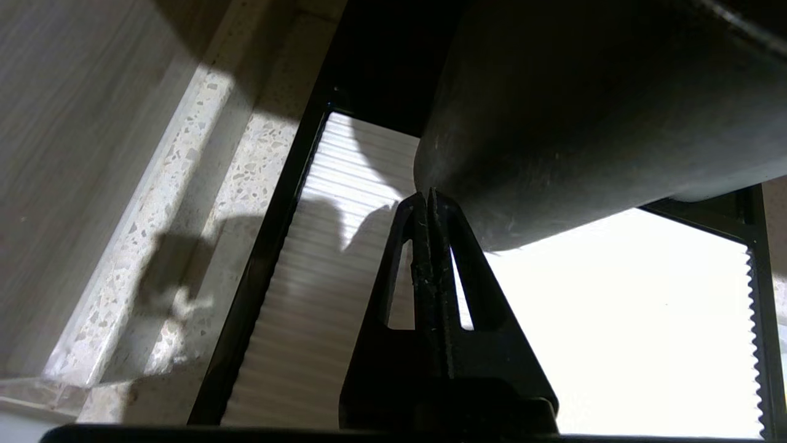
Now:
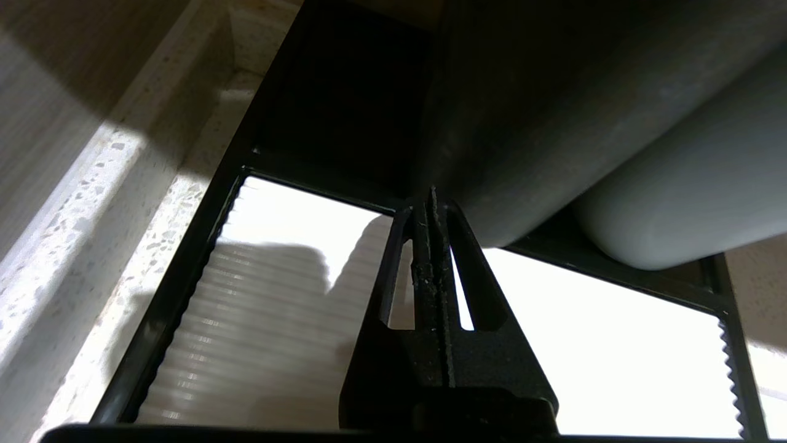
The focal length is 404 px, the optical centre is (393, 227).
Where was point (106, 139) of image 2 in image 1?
[202, 80]
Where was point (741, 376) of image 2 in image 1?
[758, 299]
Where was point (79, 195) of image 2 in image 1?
[186, 130]
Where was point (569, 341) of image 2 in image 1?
[604, 263]
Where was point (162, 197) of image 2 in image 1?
[242, 134]
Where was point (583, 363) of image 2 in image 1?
[615, 282]
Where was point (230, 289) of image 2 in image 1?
[319, 210]
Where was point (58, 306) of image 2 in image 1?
[179, 222]
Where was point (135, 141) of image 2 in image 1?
[225, 82]
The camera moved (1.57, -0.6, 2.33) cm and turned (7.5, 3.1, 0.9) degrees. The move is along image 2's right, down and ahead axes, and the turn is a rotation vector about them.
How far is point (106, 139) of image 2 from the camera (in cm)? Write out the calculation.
Match in image 1: (202, 80)
Lens distortion: small
Corrected for the turn = (202, 80) rotated by (-7.5, -3.1, -0.9) degrees = (181, 137)
Shift in x = 181 - 106 = 75 px
Pixels from centre = 181 - 393 = -212 px
Depth = (focal length · move right - pixels from centre · move ahead) / shift = (404 · 1.57 - (-212) · 2.33) / 75 = (634.28 - (-493.96)) / 75 = 1128.24 / 75 = 15.0 cm
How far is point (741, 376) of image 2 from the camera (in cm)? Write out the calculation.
Match in image 1: (758, 299)
Lens distortion: small
Corrected for the turn = (758, 299) rotated by (-7.5, -3.1, -0.9) degrees = (732, 345)
Shift in y = 345 - 376 = -31 px
Pixels from centre = 345 - 227 = 118 px
Depth = (focal length · move down - pixels from centre · move ahead) / shift = (404 · (-0.6) - 118 · 2.33) / (-31) = (-242.4 - 274.94) / (-31) = -517.34 / (-31) = 16.7 cm
